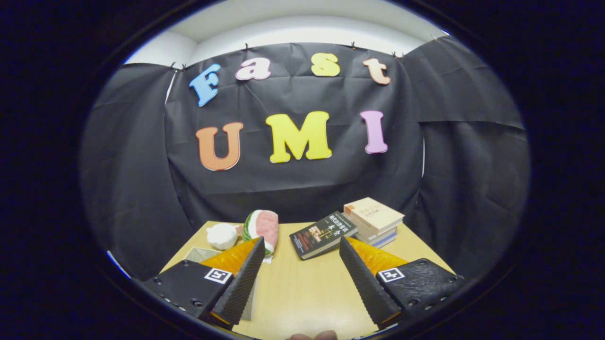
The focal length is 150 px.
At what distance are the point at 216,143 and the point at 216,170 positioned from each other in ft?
0.618

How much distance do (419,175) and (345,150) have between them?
641 millimetres

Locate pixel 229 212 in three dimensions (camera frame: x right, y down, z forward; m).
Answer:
(-0.500, 0.302, 0.862)

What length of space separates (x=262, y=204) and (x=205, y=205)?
432mm

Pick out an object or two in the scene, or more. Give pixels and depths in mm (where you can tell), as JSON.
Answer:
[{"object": "light wooden table", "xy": [302, 293]}, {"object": "dark book", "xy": [324, 233], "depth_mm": 577}, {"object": "pale box", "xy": [196, 253], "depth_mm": 352}]

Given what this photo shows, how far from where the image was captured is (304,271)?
1.461 ft

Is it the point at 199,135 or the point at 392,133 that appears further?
the point at 392,133

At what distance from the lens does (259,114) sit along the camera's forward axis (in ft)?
2.585

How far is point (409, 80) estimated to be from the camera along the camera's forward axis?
2.454 ft

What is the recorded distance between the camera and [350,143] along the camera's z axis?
849 millimetres

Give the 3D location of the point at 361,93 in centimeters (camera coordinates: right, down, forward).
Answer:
(34.2, -56.9, 79.1)

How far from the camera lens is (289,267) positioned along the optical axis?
469 mm

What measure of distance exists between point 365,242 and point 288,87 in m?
0.994

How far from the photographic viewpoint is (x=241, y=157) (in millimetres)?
820

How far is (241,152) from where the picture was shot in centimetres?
81.6

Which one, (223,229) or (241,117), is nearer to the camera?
(223,229)

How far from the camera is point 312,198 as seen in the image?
2.897 ft
